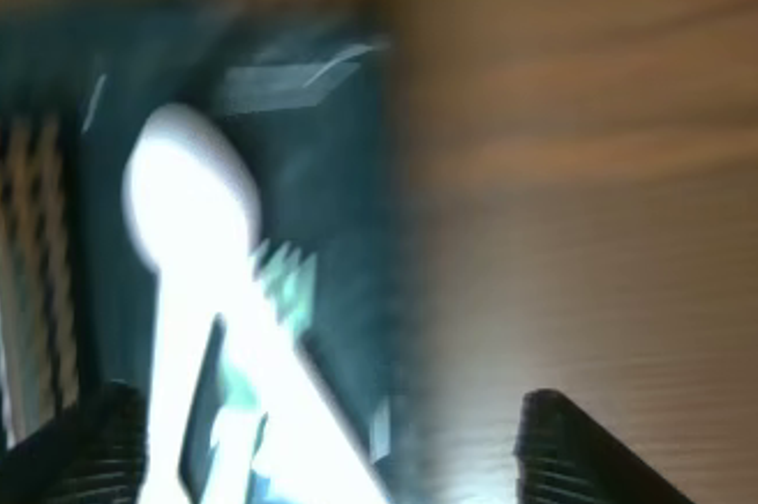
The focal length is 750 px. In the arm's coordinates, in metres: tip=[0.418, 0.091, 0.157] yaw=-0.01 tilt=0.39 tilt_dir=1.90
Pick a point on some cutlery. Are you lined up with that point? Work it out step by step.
Cutlery: pixel (183, 322)
Going straight down, the gripper lands at: (395, 240)
Gap right in the picture: about -0.071 m
Gap up in the picture: about -0.028 m
Picture right, in the arm's axes = (cos(yaw), sin(yaw)) = (cos(-0.01), sin(-0.01)) = (1.000, -0.010)
Picture up, in the arm's axes = (-sin(yaw), cos(yaw)) = (0.010, 1.000)
Move = gap right * picture right + gap up * picture up = -0.071 * (1.000, -0.010) + (-0.028) * (0.010, 1.000) = (-0.071, -0.027) m
Goal = tip + move = (0.418, 0.091) + (-0.071, -0.027) = (0.347, 0.064) m
Distance to move = sqrt((-0.071)^2 + (-0.027)^2) = 0.076 m
Lined up (within 0.02 m)? 0.076 >= 0.02, so no
